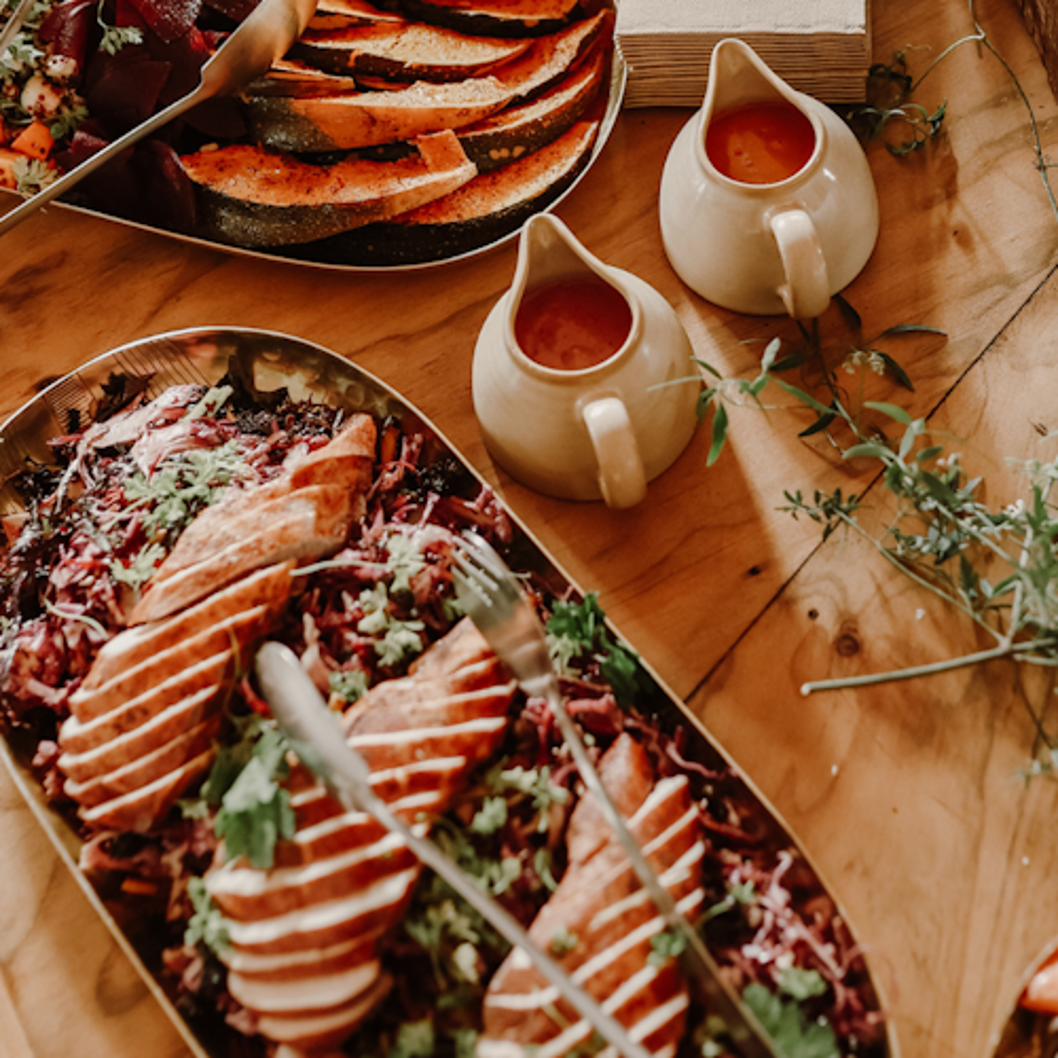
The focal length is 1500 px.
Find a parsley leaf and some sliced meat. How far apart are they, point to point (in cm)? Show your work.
Parsley leaf: pixel (252, 794), depth ≈ 53.1 cm
Sliced meat: pixel (354, 853), depth ≈ 53.0 cm
Offset across the image ≈ 4.1 cm
Depth offset = 53.1 − 53.0 = 0.1 cm
Total distance = √(offset across the image² + depth offset²) = √(4.1² + 0.1²) = 4.1 cm
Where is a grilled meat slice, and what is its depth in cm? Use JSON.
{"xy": [267, 523], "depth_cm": 58.5}
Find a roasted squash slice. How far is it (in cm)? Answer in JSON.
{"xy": [470, 208], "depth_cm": 66.0}
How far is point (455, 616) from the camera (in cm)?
58.2
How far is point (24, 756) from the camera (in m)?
0.584
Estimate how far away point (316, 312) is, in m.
0.689
